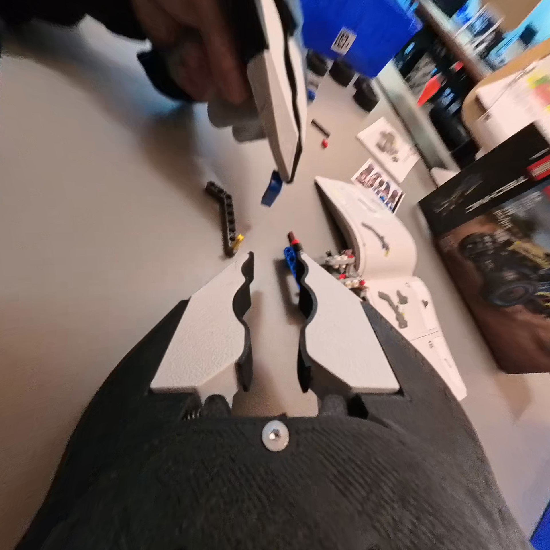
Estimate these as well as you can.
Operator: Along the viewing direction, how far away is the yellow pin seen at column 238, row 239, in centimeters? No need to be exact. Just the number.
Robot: 16
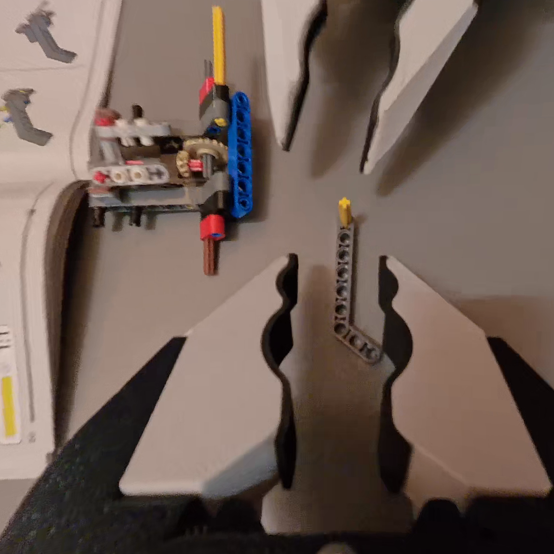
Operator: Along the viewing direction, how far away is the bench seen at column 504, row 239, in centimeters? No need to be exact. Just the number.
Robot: 16
